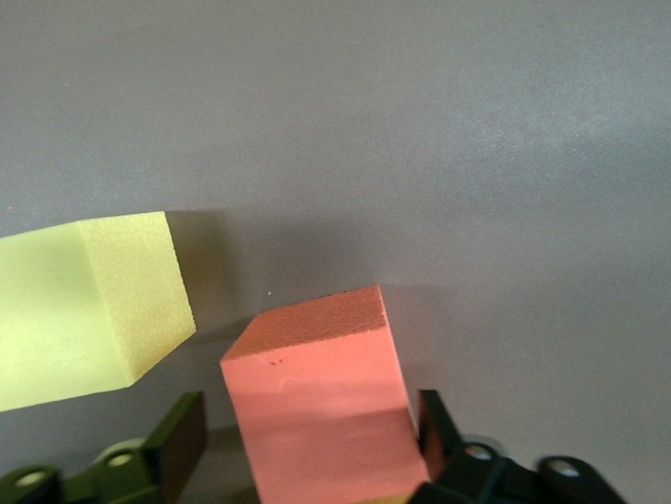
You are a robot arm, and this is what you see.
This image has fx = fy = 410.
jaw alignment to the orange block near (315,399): 0.1 inches right; 0.5 inches up
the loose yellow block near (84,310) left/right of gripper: left
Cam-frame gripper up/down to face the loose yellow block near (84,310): up
